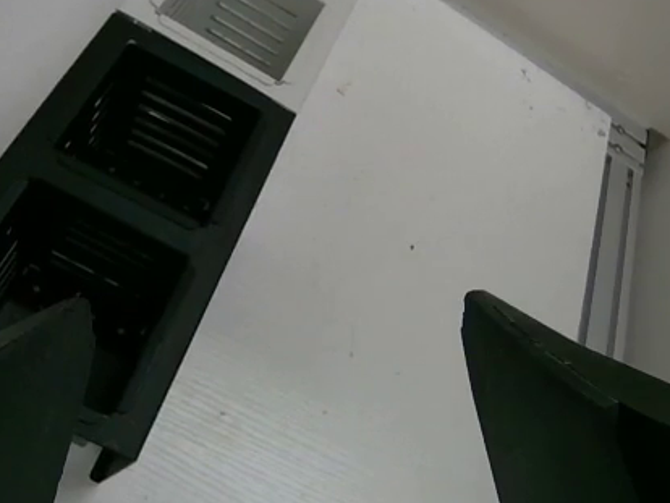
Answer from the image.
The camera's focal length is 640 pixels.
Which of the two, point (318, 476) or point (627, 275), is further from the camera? point (627, 275)
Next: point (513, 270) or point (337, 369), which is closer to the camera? point (337, 369)
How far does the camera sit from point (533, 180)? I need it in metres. 0.591 meters
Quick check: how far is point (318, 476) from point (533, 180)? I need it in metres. 0.339 meters
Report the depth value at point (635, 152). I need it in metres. 0.704 meters
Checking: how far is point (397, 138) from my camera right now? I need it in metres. 0.538 meters
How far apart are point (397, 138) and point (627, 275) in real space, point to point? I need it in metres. 0.267 meters
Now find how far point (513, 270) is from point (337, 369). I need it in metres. 0.190 meters
